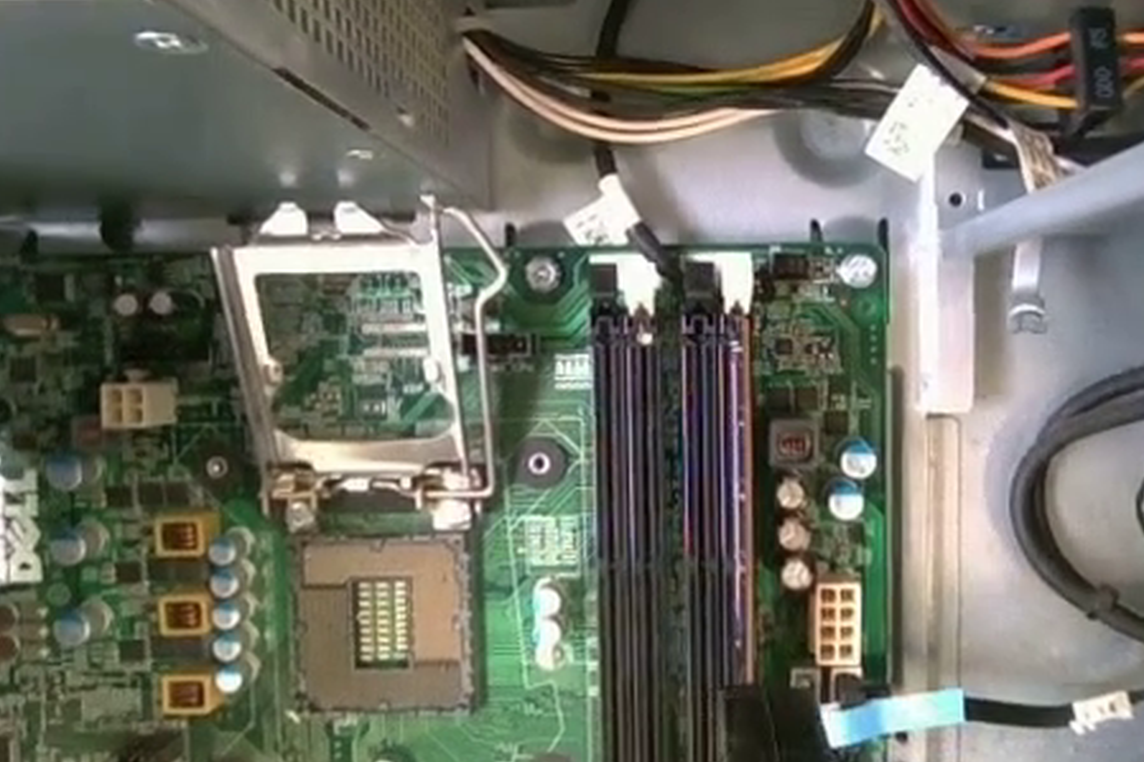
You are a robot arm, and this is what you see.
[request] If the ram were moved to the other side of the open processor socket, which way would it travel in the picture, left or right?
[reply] left
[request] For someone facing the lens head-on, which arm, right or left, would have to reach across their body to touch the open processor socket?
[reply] left
